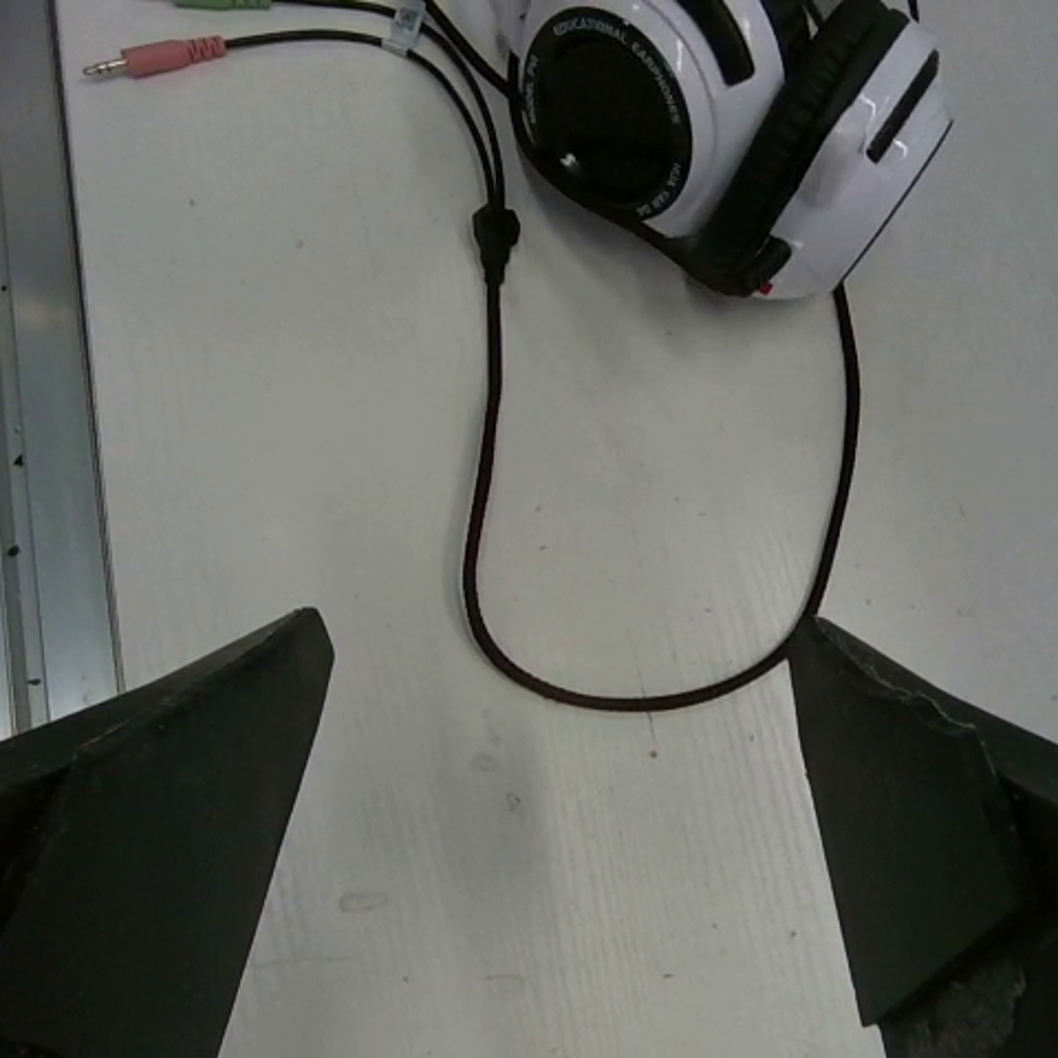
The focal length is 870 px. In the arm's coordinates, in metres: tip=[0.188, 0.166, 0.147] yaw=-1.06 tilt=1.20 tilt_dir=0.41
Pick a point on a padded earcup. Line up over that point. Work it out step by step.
Padded earcup: at (860, 31)
Where the gripper would land: (470, 715)
Offset right in the image ≈ 0.091 m
Offset up in the image ≈ 0.185 m
Image right, in the arm's axes = (cos(yaw), sin(yaw)) = (cos(-1.06), sin(-1.06)) = (0.489, -0.872)
Image up, in the arm's axes = (-sin(yaw), cos(yaw)) = (0.872, 0.489)
Move = offset right × image right + offset up × image up = 0.091 × (0.489, -0.872) + 0.185 × (0.872, 0.489) = (0.206, 0.011) m
New position = tip + move = (0.188, 0.166) + (0.206, 0.011) = (0.394, 0.177) m
Length of the move = √(0.206² + 0.011²) = 0.206 m
Lined up before moving (within 0.02 m)? 0.206 ≥ 0.02, so no
